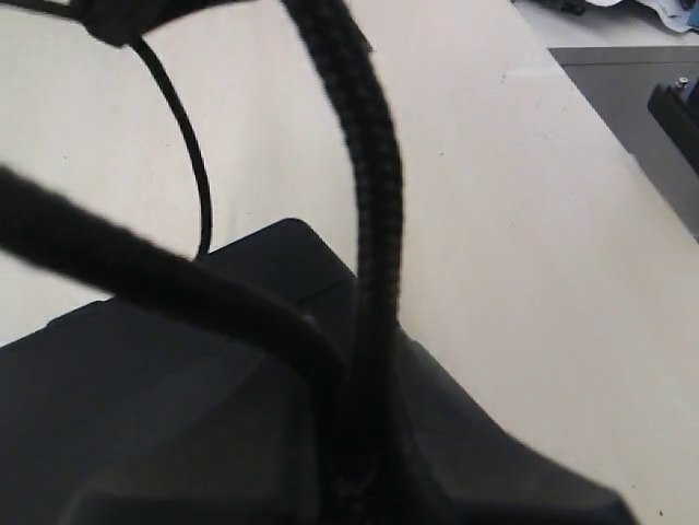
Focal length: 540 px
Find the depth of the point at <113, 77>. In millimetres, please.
541 mm
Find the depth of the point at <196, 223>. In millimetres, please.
402 mm
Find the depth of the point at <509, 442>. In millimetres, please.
70 mm
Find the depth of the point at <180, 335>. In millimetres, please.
268 mm
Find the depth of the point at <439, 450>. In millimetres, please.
66 mm
